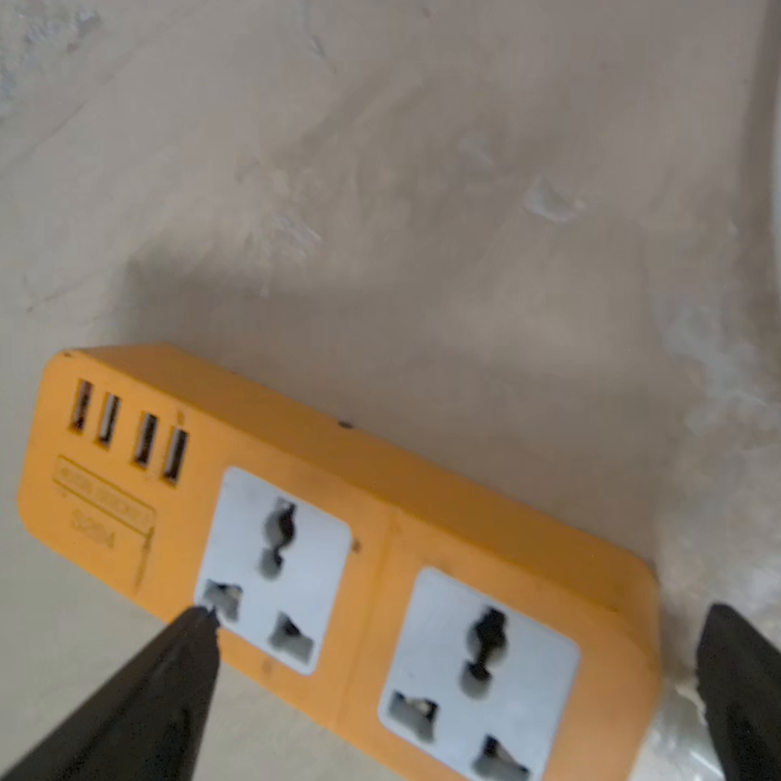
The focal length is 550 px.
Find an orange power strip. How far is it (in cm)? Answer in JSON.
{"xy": [430, 527], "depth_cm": 11.3}
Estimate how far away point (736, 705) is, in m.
0.084
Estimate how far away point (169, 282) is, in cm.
17.3
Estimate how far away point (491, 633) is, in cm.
11.3
